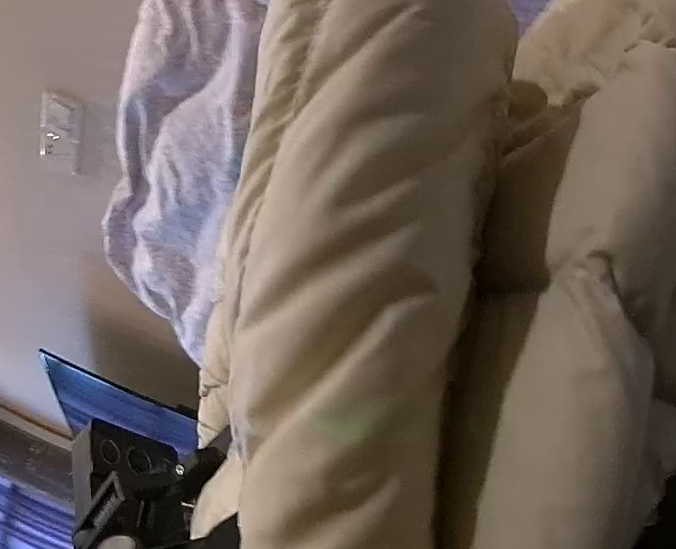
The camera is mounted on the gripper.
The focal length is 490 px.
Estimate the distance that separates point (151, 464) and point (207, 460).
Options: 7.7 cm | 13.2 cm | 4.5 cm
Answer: 13.2 cm
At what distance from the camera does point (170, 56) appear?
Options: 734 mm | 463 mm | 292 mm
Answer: 463 mm
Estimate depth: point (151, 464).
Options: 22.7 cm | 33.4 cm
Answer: 33.4 cm
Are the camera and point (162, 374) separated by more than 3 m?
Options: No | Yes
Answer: No
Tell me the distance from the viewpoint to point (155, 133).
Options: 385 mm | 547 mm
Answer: 547 mm
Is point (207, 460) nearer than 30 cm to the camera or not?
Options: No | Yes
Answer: Yes
